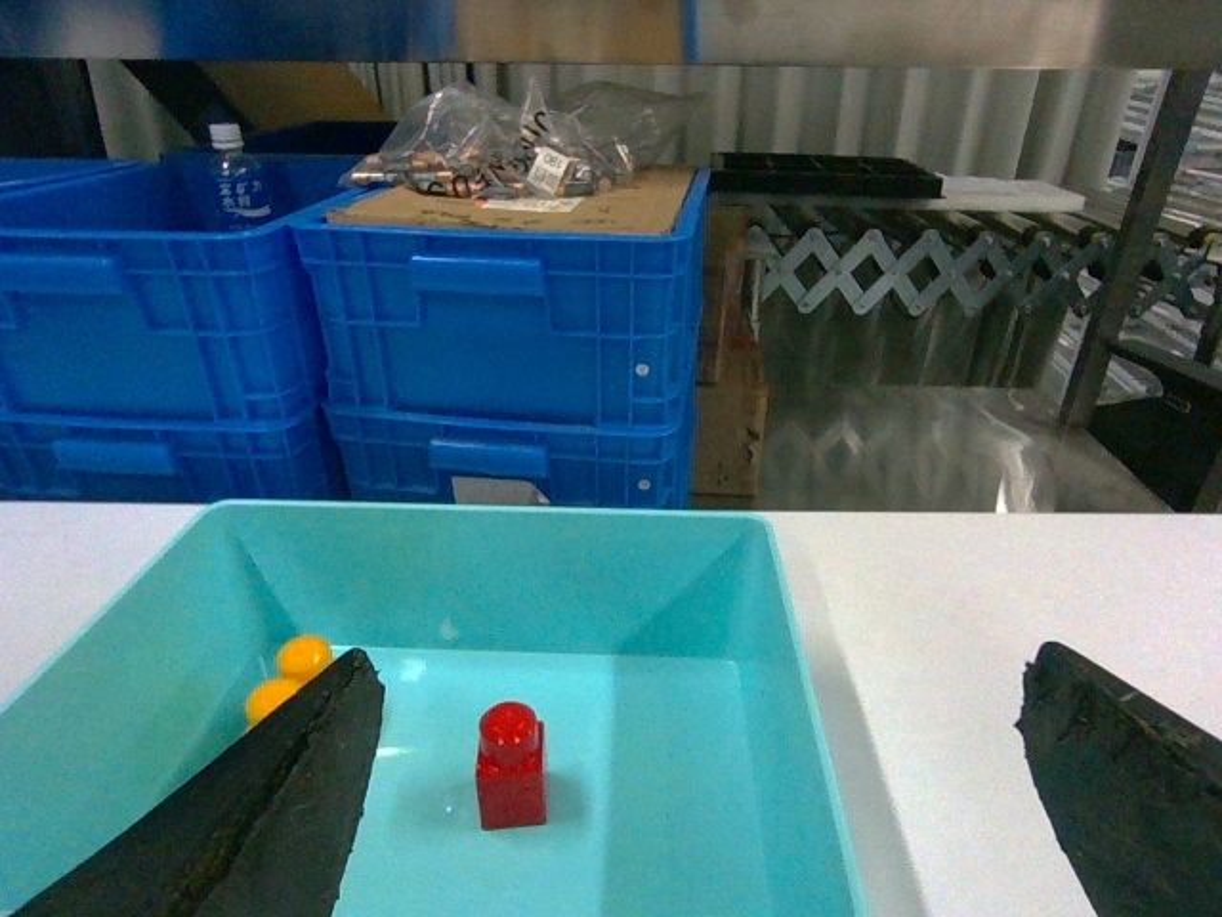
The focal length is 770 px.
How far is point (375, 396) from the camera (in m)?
0.666
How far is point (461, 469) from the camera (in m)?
0.674
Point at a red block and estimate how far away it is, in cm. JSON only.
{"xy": [510, 770], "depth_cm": 34.6}
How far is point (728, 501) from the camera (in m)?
1.133
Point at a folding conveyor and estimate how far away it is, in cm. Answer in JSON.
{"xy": [898, 268], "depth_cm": 147.3}
